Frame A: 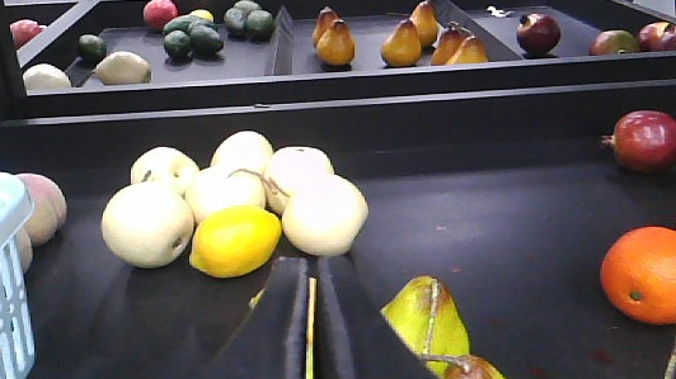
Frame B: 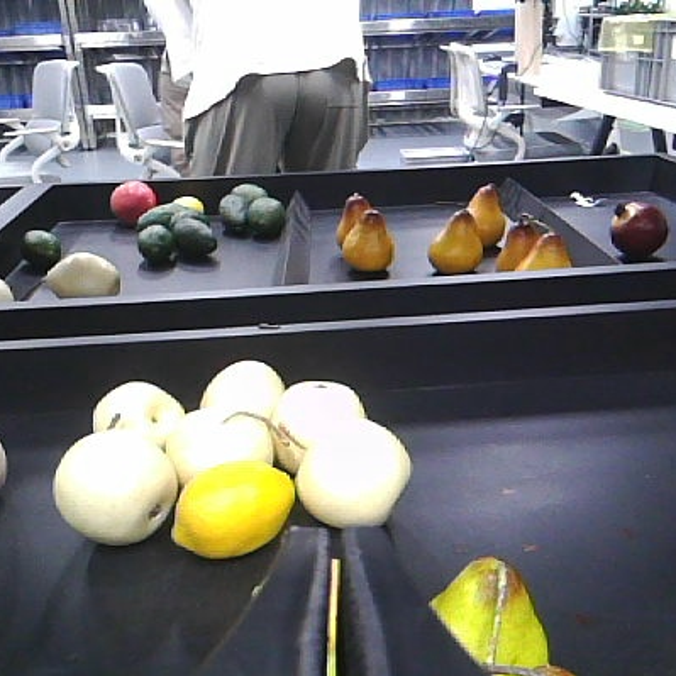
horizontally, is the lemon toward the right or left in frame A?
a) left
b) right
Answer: a) left
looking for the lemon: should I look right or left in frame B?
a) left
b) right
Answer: a) left
